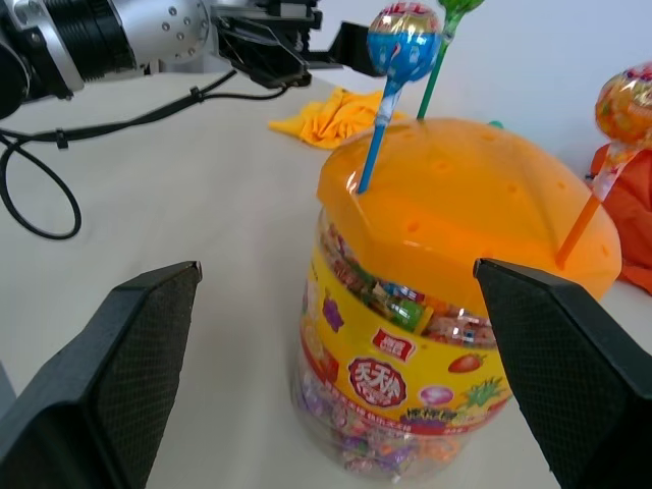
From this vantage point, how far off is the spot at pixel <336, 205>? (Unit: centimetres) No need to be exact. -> The depth is 18 cm.
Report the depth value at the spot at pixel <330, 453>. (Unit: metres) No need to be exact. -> The camera is 0.28 m from the spot at pixel <330, 453>.
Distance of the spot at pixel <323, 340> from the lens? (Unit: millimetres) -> 220 mm.
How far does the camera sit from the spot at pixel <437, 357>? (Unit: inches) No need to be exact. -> Close to 7 in.
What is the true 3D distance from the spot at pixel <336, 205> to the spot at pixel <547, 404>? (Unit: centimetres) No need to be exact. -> It comes to 13 cm.
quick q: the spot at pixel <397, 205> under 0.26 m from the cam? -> yes
